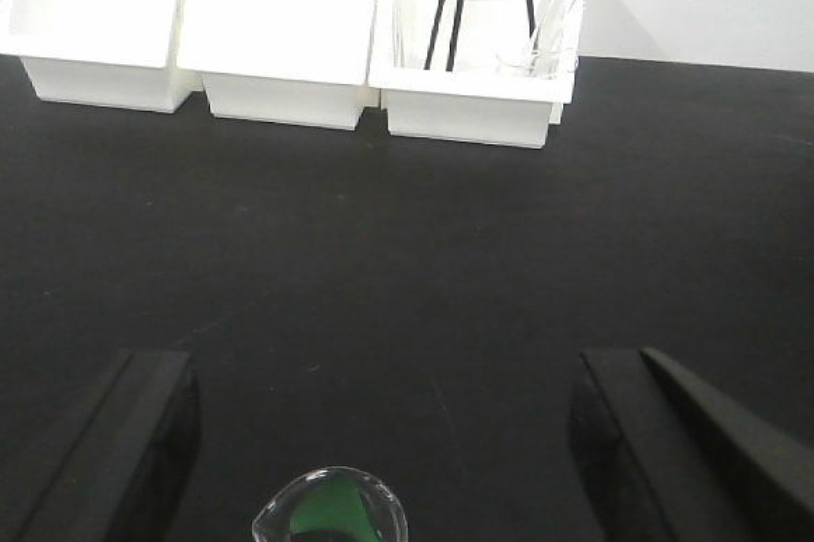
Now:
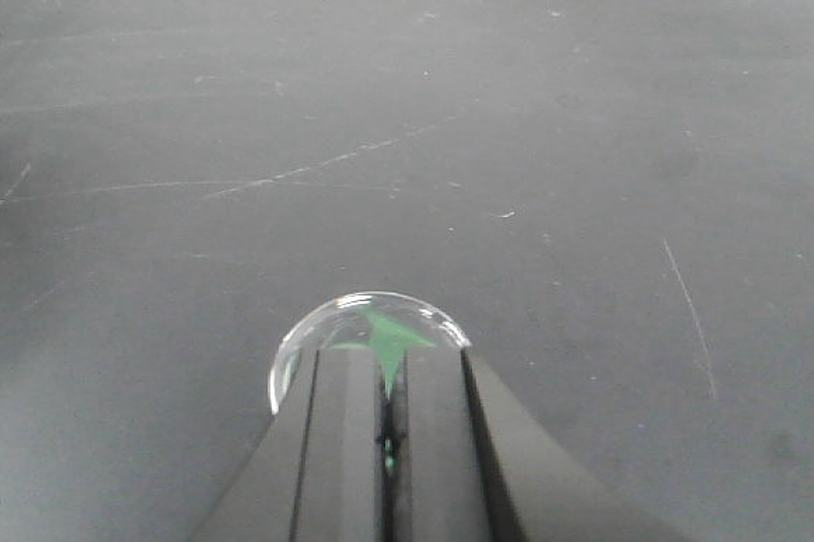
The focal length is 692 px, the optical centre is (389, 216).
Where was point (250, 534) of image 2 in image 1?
out of view
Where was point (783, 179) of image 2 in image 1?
[507, 308]
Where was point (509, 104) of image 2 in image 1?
[310, 277]
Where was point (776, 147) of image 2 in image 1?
[502, 284]
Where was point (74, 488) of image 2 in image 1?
out of view
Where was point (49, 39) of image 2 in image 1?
out of view
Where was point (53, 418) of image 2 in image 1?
out of view
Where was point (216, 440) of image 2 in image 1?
out of view
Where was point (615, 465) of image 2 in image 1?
out of view
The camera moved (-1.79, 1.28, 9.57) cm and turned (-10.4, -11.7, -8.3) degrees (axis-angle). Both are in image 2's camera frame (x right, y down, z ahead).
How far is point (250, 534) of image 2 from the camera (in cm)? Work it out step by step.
Match in image 1: out of view, so can't triangulate
Depth ~ 7.1 cm
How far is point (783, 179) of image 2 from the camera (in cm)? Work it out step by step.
Match in image 1: (507, 308)
Lens distortion: small
With the camera's turn undone = (507, 308) rotated by (10.4, 11.7, 8.3) degrees = (651, 211)
Parallax in x = 651 - 783 = -132 px
Pixels from centre = 651 - 389 = 262 px
Depth = (focal length * move right - pixels from centre * move ahead) / parallax = (692 * (-1.79) - 262 * 9.57) / (-132) = (-1238.68 - 2507.34) / (-132) = -3746.02 / (-132) = 28.4 cm
